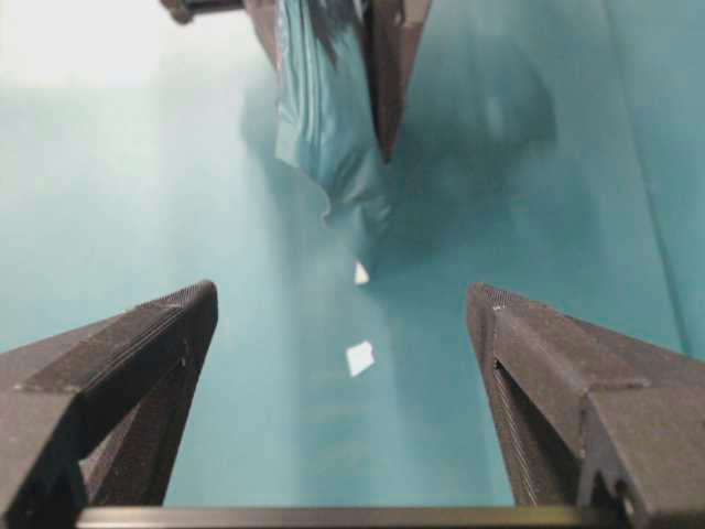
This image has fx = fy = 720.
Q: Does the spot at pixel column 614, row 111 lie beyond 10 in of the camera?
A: Yep
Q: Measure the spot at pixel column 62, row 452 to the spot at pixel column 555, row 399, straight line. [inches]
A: 2.6 in
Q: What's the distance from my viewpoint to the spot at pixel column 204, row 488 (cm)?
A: 33.1 cm
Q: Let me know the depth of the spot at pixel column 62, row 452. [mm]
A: 85 mm
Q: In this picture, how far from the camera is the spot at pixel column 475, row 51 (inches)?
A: 15.3 in
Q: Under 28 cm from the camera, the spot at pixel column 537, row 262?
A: Nope
